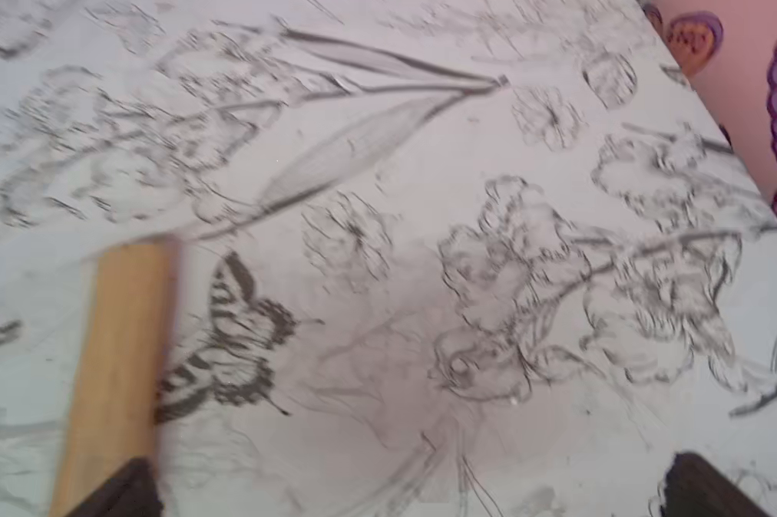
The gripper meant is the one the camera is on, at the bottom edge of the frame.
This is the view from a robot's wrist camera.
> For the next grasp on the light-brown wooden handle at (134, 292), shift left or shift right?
Left.
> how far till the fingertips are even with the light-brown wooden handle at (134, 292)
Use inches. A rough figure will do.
5 inches.
